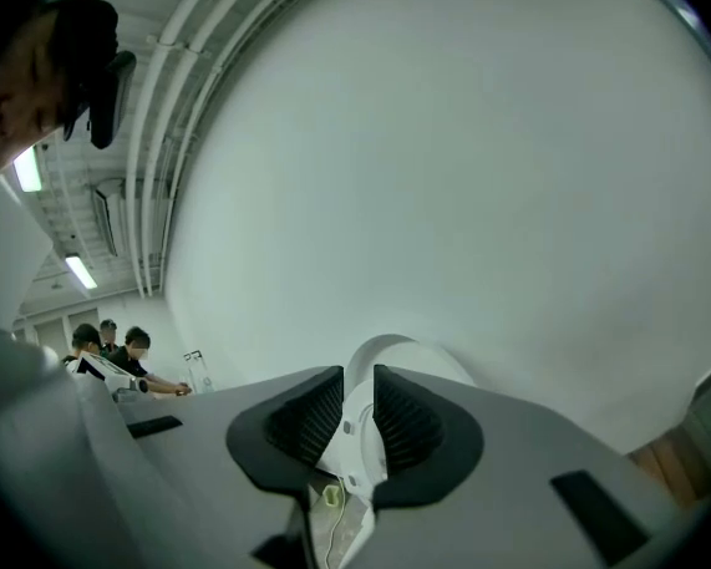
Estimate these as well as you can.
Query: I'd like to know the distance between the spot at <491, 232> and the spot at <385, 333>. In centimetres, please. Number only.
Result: 30.7
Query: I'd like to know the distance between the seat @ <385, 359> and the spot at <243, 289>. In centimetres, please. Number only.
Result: 73.7
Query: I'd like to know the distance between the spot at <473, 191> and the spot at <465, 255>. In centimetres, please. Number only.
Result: 13.1
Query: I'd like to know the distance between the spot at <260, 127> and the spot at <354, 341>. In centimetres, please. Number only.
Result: 88.3
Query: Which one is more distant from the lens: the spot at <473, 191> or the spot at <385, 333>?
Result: spot at <385, 333>
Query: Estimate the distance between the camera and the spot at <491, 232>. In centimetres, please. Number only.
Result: 31.0
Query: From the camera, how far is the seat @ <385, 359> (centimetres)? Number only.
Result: 44.4
